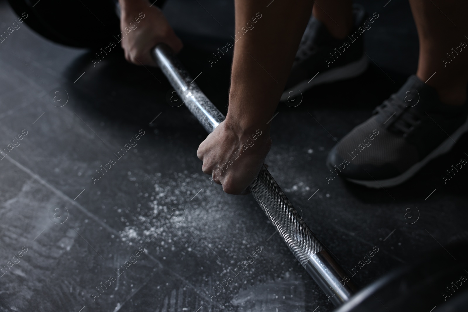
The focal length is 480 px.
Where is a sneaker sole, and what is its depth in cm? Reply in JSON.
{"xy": [330, 76], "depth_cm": 92.7}
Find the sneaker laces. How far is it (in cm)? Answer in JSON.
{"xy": [399, 115], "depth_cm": 75.9}
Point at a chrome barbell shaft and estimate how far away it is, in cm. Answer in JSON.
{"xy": [264, 190], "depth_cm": 62.0}
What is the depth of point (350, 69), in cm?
92.5
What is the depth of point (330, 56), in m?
0.915
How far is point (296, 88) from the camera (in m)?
0.909
